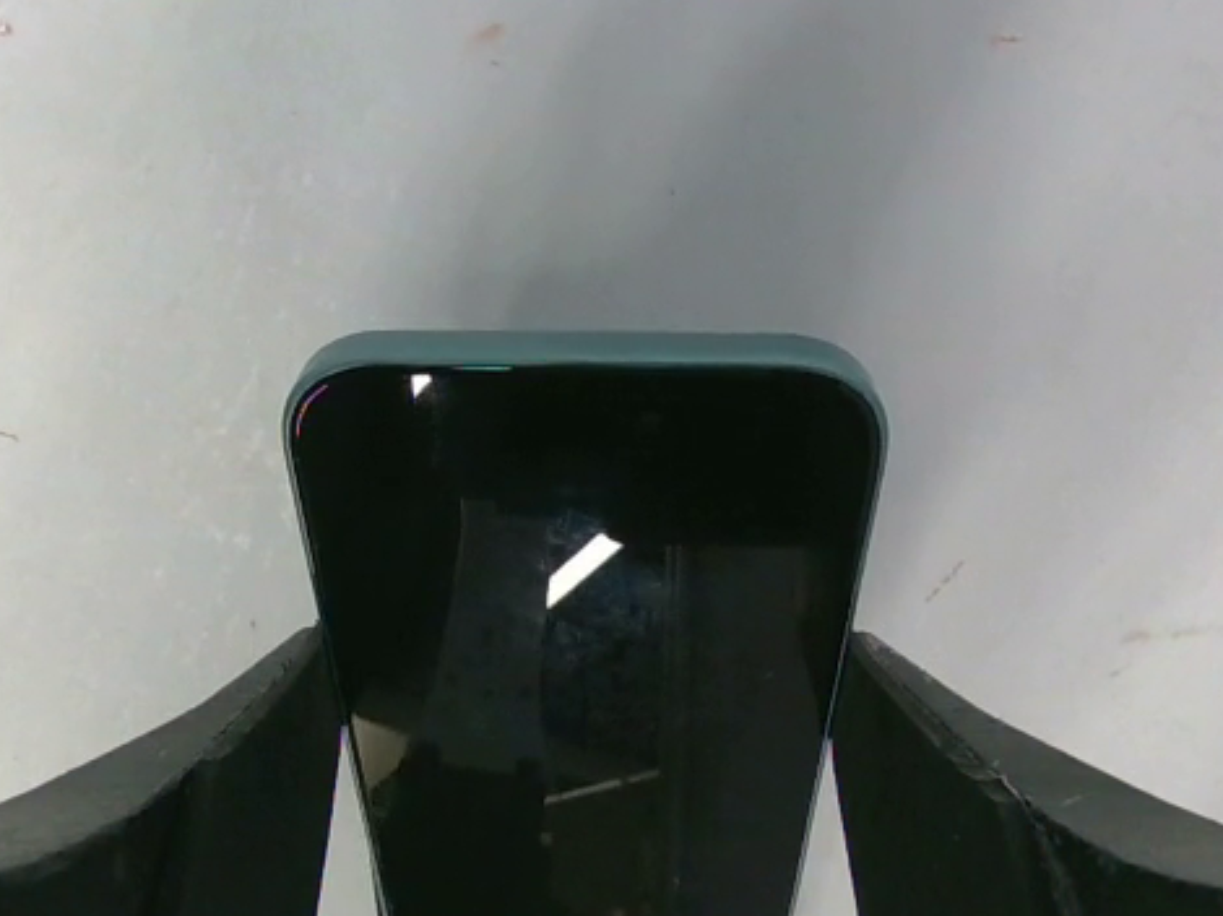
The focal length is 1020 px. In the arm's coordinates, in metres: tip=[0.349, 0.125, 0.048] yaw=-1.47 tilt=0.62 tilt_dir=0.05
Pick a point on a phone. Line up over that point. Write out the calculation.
Phone: pixel (584, 542)
Where the gripper would land: (591, 650)
Offset right in the picture ≈ -0.001 m
Offset up in the picture ≈ 0.021 m
Picture right, in the arm's axes = (cos(yaw), sin(yaw)) = (cos(-1.47), sin(-1.47)) = (0.101, -0.995)
Picture up, in the arm's axes = (-sin(yaw), cos(yaw)) = (0.995, 0.101)
Move = offset right × picture right + offset up × picture up = -0.001 × (0.101, -0.995) + 0.021 × (0.995, 0.101) = (0.021, 0.003) m
Goal = tip + move = (0.349, 0.125) + (0.021, 0.003) = (0.370, 0.128) m
Distance to move = √(0.021² + 0.003²) = 0.021 m
Lined up before the move (within 0.02 m)? 0.021 ≥ 0.02, so no
